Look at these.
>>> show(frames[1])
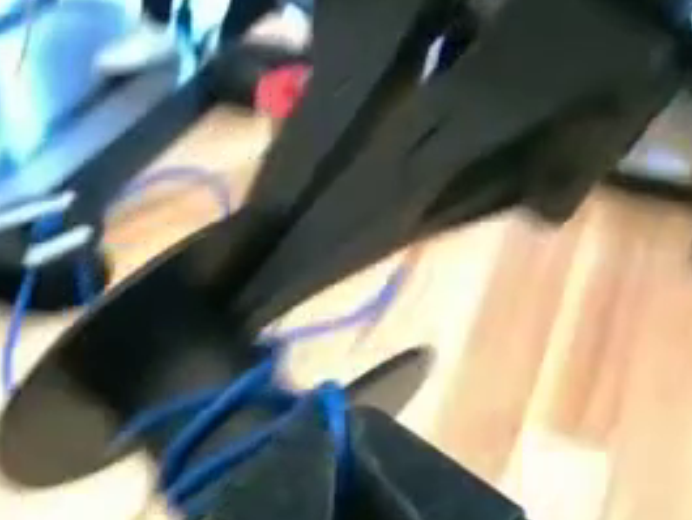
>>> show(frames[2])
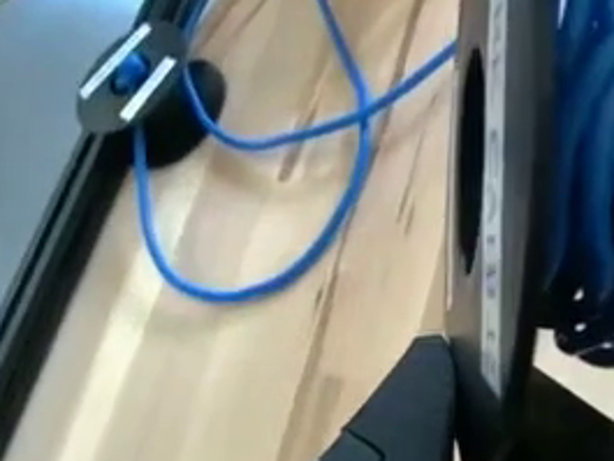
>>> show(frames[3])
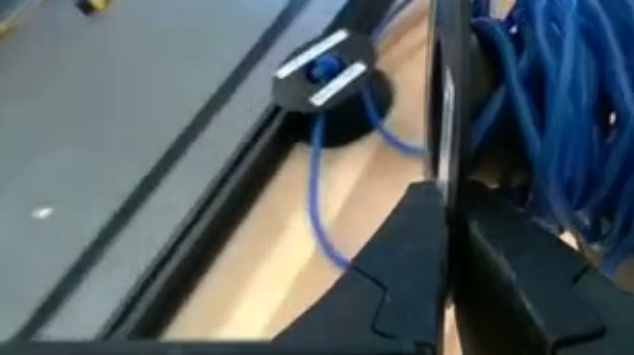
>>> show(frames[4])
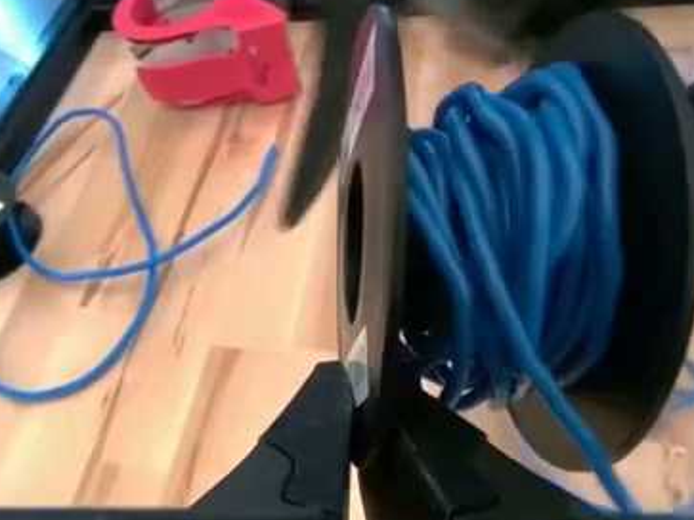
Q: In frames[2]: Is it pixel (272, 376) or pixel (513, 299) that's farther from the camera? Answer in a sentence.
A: Between pixel (513, 299) and pixel (272, 376), the one that lies farther from the camera is pixel (272, 376).
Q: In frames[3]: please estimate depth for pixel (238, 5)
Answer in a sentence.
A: The estimated depth of pixel (238, 5) from the camera is 2382 mm.
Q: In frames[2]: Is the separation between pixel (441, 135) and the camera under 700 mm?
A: Yes.
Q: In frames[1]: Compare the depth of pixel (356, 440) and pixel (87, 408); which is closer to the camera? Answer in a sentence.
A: Depth-wise, of pixel (356, 440) and pixel (87, 408), the nearer is pixel (356, 440).
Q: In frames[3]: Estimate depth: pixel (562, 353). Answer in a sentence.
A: Pixel (562, 353) sits 57 mm from the camera.
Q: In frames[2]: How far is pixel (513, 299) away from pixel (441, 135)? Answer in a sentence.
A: The distance from pixel (513, 299) to pixel (441, 135) is 250 mm.
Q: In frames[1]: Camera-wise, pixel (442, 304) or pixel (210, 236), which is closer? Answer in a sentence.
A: Of pixel (442, 304) and pixel (210, 236), the one in front from the camera's view is pixel (210, 236).
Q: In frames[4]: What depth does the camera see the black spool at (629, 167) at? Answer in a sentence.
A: Judging by eye, the black spool at (629, 167) is 114 mm from the camera.
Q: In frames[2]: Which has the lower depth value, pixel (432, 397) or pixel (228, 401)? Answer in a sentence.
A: Between pixel (432, 397) and pixel (228, 401), the one closer to the camera is pixel (432, 397).
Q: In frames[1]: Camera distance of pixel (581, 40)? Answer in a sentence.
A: The camera's distance to pixel (581, 40) comes out to 157 mm.
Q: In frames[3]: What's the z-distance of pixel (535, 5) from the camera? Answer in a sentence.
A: From the lens, pixel (535, 5) is about 117 mm away.
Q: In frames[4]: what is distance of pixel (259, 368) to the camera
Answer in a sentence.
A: The camera's distance to pixel (259, 368) comes out to 311 mm.
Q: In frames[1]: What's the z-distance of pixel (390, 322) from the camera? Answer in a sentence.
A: Pixel (390, 322) appears at a camera distance of 452 mm.
